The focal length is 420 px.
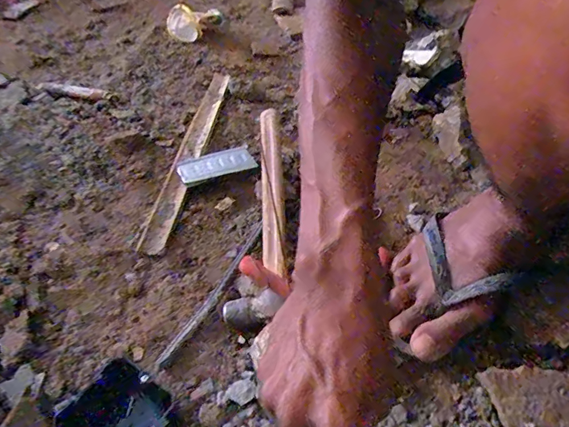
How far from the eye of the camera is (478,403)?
0.355m

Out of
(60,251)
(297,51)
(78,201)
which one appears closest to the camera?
(60,251)

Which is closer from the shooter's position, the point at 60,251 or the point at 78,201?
the point at 60,251

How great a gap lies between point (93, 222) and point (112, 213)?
24 mm

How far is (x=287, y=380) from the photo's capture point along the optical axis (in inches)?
9.41

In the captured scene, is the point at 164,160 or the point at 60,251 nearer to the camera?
the point at 60,251

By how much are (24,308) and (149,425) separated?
0.173 metres

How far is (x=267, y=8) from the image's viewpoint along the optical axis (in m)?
0.906

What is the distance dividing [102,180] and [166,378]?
271 mm

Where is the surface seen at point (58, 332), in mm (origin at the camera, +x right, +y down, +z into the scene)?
(-213, 112, 394)

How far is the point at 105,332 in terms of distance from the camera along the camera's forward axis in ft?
1.313

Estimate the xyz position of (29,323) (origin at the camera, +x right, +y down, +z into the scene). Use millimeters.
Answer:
(-240, 103, 395)

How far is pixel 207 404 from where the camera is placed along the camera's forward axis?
0.358 metres

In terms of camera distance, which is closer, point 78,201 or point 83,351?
point 83,351

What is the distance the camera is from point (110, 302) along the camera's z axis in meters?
0.422

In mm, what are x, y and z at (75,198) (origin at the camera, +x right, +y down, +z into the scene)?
(-252, -18, 505)

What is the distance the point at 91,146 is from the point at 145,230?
170 millimetres

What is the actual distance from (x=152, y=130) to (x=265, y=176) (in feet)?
0.672

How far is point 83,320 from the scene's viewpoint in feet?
1.331

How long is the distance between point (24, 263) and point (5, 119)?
0.812 ft

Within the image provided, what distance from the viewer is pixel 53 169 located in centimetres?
52.8

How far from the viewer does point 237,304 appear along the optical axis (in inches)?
15.84

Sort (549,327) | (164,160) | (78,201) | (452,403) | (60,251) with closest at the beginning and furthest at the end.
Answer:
(452,403) → (549,327) → (60,251) → (78,201) → (164,160)
